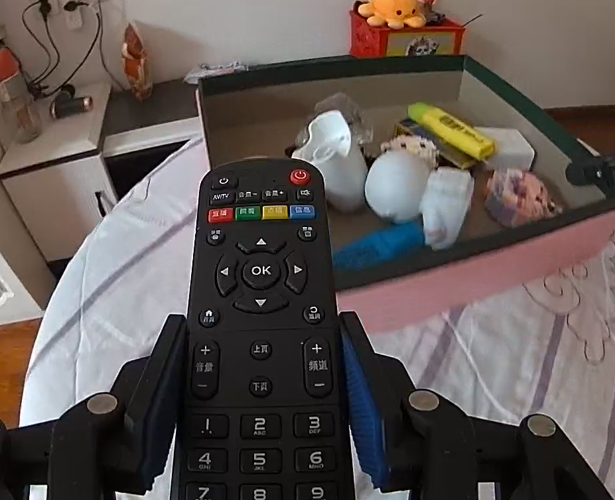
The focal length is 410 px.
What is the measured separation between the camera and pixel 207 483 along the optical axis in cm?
8.3

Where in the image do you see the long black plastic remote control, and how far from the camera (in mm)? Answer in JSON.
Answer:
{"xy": [260, 380], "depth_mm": 99}

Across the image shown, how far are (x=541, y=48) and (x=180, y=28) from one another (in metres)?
1.573

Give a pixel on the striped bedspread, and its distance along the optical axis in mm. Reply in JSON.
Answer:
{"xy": [499, 380], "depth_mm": 204}

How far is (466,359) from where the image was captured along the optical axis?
214 mm

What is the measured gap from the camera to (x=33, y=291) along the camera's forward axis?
0.956m

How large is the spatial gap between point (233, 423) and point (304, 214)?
0.068 m

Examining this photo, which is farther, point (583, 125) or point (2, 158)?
point (583, 125)

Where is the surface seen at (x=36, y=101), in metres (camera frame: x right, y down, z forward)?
(-0.824, -0.449, 0.990)

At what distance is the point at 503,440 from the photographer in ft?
0.243

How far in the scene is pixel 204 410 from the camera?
95mm

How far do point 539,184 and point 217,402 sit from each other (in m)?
0.282

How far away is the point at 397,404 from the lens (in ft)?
0.269

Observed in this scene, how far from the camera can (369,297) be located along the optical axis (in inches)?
7.83

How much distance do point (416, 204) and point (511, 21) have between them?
1658 millimetres

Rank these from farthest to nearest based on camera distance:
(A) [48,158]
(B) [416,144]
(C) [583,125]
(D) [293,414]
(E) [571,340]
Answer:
1. (C) [583,125]
2. (A) [48,158]
3. (B) [416,144]
4. (E) [571,340]
5. (D) [293,414]

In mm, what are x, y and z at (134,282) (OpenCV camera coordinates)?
(-109, 22, 242)

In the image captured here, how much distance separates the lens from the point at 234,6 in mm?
1063

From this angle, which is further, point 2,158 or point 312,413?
point 2,158
